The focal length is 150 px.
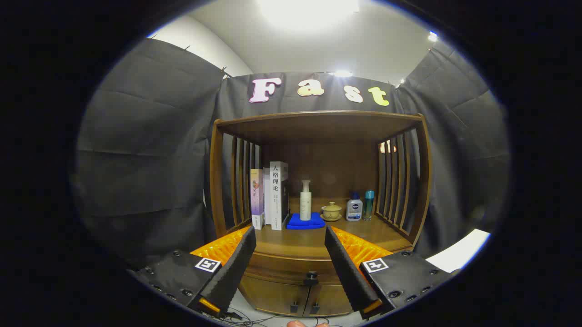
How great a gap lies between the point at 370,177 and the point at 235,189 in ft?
1.807

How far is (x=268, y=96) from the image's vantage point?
113.9cm

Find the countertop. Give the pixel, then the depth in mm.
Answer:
(300, 240), 383 mm

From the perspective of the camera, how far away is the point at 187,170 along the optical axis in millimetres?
783

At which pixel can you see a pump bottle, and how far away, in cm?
[305,200], 56.6 cm

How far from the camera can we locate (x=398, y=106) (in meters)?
1.018

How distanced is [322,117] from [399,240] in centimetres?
43.9

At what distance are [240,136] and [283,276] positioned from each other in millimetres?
512

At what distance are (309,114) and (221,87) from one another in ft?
4.302

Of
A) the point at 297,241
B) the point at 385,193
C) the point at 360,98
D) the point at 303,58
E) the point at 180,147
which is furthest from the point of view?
the point at 303,58

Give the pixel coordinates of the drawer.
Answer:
(291, 268)

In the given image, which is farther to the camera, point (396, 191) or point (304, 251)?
point (396, 191)

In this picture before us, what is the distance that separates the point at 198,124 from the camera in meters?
0.893

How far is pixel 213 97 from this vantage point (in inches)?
40.57

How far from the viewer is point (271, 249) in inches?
13.05

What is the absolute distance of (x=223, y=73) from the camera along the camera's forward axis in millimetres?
1115

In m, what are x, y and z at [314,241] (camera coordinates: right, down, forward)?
(0.059, 0.234, 0.376)

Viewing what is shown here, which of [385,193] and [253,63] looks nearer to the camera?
[385,193]

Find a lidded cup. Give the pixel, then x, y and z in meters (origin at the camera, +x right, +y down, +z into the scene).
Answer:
[331,211], at (0.146, 0.185, 0.537)

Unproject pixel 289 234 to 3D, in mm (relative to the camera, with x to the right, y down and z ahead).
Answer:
(-12, 235, 429)

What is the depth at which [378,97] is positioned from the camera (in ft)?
3.426

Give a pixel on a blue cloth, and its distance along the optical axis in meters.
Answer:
(311, 224), 0.490 meters
